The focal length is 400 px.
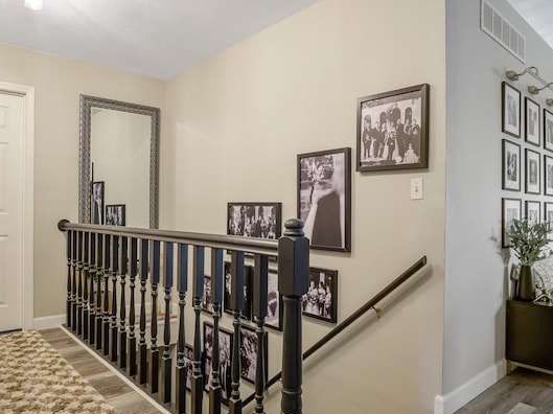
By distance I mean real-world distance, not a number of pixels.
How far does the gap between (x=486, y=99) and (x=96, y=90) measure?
11.3ft

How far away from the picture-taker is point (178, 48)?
366cm

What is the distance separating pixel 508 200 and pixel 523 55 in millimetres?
1150

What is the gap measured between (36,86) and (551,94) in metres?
4.60

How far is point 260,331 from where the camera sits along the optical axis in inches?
55.6

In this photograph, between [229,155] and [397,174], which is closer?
[397,174]

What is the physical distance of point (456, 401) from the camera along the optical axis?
2173mm

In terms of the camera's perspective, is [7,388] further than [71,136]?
No

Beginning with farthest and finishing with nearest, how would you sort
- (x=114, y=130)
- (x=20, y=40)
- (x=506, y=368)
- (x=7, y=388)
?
(x=114, y=130)
(x=20, y=40)
(x=506, y=368)
(x=7, y=388)

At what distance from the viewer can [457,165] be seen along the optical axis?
2228mm

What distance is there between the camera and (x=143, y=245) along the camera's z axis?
212 cm

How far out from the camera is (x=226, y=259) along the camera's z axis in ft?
12.0

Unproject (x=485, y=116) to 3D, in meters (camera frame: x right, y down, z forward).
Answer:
(1.32, -0.57, 2.54)

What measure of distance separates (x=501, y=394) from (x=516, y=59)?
232 centimetres

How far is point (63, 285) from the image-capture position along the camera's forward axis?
3701 millimetres

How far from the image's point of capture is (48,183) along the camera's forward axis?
11.9 feet

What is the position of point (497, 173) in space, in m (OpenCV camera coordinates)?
(1.47, -0.23, 2.67)

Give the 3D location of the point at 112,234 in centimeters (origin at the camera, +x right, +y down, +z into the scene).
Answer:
(-102, 17, 248)

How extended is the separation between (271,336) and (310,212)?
1.08 metres

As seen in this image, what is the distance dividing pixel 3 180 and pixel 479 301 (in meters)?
3.85

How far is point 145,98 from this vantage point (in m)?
4.32

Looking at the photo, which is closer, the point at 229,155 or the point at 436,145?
the point at 436,145

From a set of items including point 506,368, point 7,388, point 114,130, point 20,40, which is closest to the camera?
point 7,388
